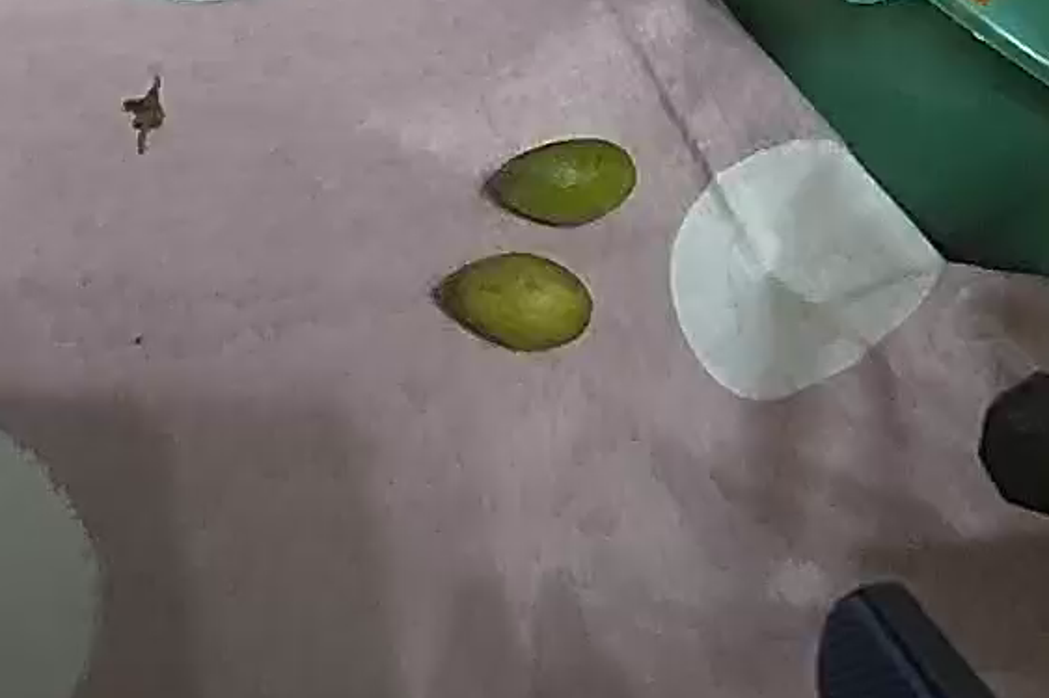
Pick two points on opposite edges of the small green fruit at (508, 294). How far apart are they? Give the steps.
Physical size ≈ 2.7 cm
Edges: (459, 270), (583, 332)
Apparent size = √((583 - 459)² + (332 - 270)²) = 139 px
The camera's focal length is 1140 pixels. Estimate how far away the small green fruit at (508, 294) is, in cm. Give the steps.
Distance from the camera = focal length · physical size / apparent size = 1140 · 2.7 / 139 = 22.1 cm
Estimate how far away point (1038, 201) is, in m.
0.246
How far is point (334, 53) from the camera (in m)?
0.270
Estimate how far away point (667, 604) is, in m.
0.194
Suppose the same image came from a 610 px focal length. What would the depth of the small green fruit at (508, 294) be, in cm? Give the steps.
Distance from the camera = focal length · physical size / apparent size = 610 · 2.7 / 139 = 11.8 cm
